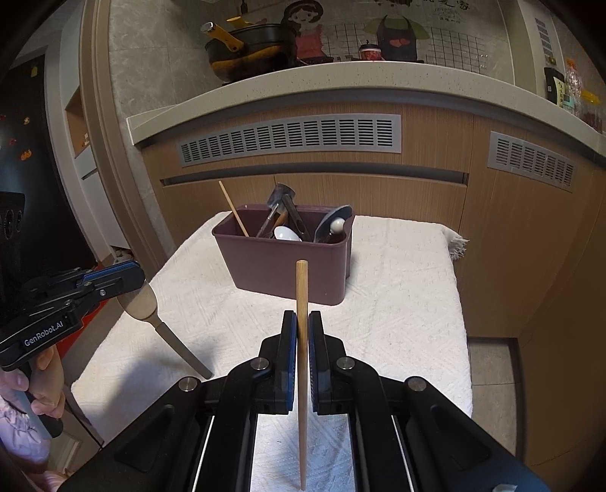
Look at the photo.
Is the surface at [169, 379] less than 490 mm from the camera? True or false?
true
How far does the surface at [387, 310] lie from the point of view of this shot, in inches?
Around 11.6 in.
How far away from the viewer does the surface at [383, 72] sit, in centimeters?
29.5 cm.
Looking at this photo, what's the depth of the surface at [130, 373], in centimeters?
24.1 cm.
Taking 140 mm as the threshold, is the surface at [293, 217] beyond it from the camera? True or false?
true
